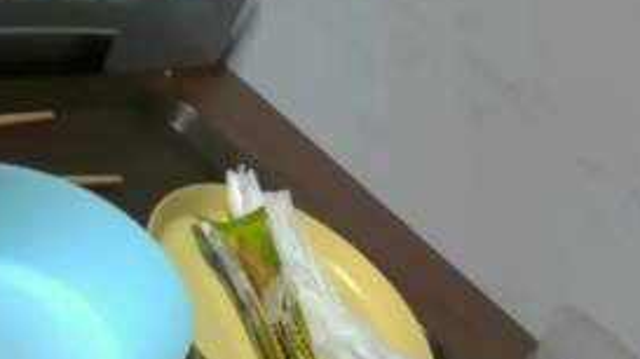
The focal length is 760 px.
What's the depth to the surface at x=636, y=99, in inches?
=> 22.1
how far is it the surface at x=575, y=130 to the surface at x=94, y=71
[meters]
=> 0.355
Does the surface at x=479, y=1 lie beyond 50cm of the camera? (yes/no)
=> yes
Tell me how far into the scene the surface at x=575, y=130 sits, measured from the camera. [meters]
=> 0.583
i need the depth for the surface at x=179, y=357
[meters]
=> 0.288
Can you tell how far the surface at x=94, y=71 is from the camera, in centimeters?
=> 52.8
